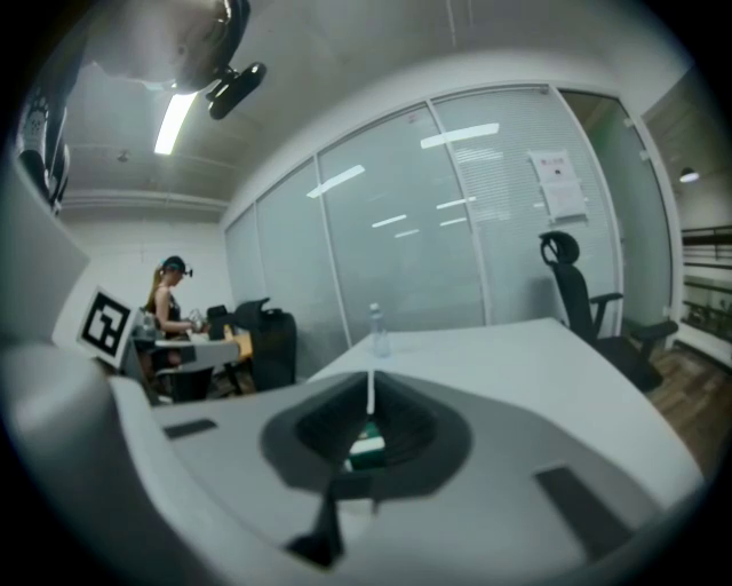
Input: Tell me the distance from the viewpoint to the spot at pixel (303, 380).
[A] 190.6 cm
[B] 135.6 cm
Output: [A]
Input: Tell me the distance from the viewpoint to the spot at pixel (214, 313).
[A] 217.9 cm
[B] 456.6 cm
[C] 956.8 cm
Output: [A]
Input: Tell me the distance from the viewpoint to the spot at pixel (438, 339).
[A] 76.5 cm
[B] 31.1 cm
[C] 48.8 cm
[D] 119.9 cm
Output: [A]
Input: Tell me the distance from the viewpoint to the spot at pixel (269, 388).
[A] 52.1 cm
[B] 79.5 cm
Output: [B]
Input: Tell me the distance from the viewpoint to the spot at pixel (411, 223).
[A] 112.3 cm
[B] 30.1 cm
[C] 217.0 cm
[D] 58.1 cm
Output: [A]
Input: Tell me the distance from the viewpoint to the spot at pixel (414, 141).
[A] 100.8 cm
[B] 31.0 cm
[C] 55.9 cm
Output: [A]
